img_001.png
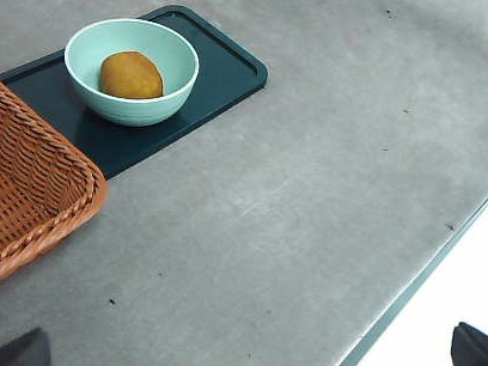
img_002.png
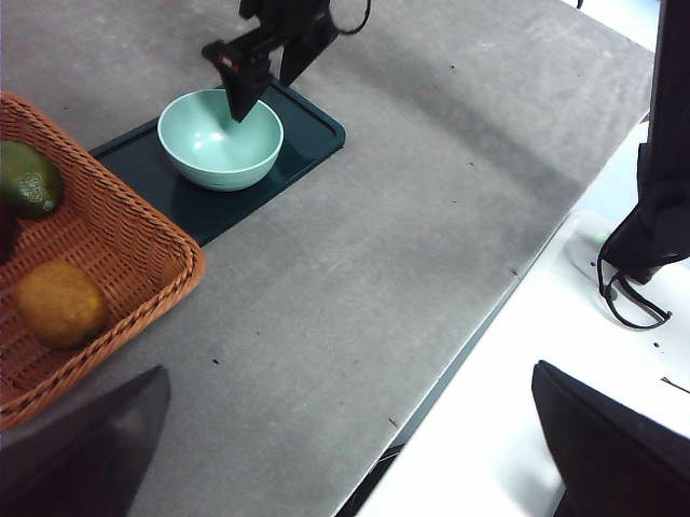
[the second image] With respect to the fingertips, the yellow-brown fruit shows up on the left side of the frame.
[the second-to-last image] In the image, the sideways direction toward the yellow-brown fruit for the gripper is left.
